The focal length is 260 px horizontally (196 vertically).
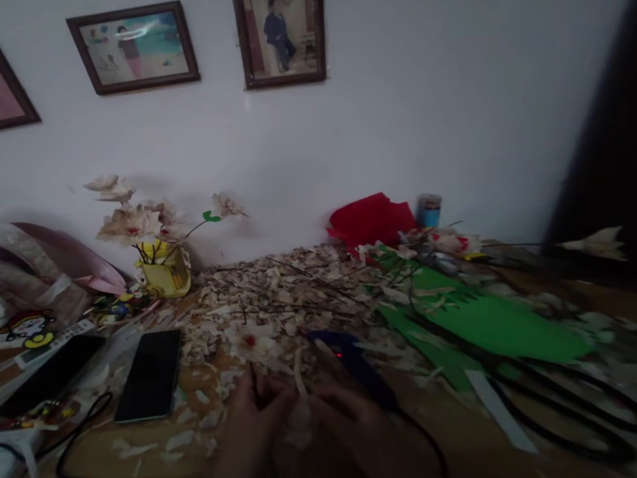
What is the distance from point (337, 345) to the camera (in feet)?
1.28

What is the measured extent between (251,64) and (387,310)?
636 millimetres

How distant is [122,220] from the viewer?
292 mm

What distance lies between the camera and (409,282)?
0.59 metres

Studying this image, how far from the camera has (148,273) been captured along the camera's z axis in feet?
1.62

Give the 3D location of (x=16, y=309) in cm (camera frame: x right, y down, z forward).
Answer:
(-48.9, 16.5, 32.7)

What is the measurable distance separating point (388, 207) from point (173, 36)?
2.105 ft

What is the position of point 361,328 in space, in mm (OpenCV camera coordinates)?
(60, 190, 493)

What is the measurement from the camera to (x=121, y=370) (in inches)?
14.39

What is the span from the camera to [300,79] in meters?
0.46

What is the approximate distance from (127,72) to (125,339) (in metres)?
0.65

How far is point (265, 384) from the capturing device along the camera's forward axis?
0.32 metres

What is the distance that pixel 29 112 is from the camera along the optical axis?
328mm

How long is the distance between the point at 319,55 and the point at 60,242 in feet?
2.50

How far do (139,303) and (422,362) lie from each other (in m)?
0.49

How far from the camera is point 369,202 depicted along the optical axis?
2.210 ft

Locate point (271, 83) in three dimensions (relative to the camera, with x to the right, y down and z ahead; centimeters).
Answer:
(-8.1, -39.1, 44.7)
